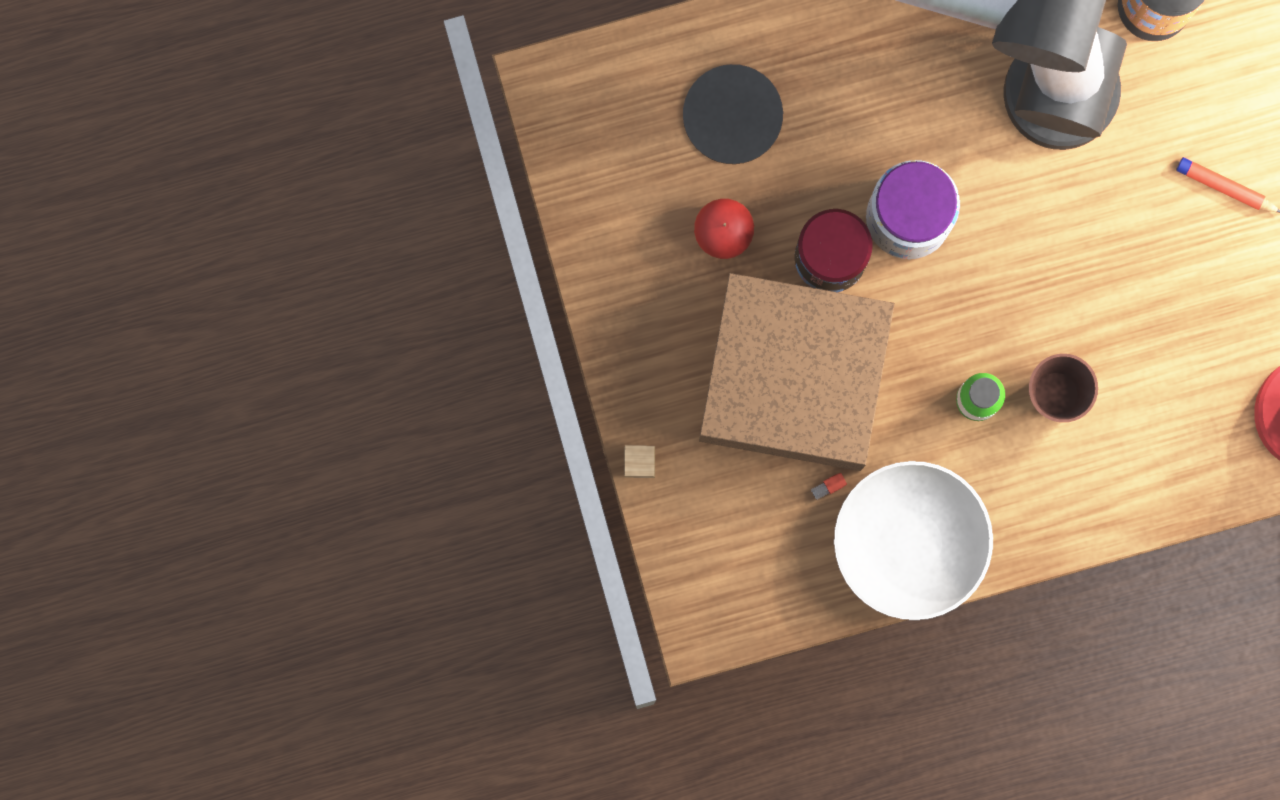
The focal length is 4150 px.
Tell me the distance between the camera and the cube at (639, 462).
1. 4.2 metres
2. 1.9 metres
1.
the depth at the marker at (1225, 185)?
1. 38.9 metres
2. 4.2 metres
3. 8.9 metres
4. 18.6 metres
2.
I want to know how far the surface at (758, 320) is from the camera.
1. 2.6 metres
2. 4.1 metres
2.
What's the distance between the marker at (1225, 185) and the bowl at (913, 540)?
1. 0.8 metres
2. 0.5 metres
2.
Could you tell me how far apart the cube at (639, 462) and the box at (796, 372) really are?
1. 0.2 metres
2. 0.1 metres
1.
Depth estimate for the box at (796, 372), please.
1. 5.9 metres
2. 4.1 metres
2.
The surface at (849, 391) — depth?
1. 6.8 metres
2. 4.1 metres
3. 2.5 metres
2.
